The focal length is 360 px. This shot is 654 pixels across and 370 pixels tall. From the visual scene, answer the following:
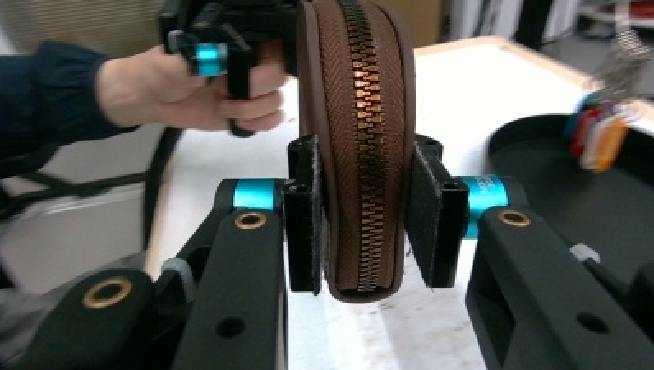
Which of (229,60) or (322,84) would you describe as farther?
(229,60)

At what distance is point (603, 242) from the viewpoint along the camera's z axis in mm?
256

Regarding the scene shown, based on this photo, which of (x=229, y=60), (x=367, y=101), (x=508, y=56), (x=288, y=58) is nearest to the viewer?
(x=367, y=101)

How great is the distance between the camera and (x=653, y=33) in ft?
7.32

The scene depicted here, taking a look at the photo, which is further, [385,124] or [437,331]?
[437,331]

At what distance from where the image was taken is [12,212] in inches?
57.05

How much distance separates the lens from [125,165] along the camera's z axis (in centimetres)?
161.2

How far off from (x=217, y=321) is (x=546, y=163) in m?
0.36

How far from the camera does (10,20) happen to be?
5.556ft

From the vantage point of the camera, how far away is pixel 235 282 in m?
0.05

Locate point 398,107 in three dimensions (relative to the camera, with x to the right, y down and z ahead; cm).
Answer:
(1.7, -1.9, 8.5)

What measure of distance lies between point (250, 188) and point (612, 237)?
0.29 m

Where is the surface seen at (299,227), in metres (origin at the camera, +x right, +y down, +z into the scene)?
(-0.006, 0.009, 0.075)

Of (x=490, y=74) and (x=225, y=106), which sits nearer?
(x=225, y=106)

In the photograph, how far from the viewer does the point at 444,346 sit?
0.695 feet

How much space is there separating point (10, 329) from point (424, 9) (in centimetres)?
174.3

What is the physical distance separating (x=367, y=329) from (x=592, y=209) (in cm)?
20.9

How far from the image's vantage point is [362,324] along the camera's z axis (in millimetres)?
228

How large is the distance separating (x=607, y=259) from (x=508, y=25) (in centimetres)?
107.1

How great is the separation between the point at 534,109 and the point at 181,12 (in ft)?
1.28

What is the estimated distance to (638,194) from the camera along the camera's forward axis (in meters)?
0.29

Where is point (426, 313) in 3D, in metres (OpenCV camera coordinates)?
(0.064, 0.083, 0.229)

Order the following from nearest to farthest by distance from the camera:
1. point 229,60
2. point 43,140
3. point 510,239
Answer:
1. point 510,239
2. point 229,60
3. point 43,140
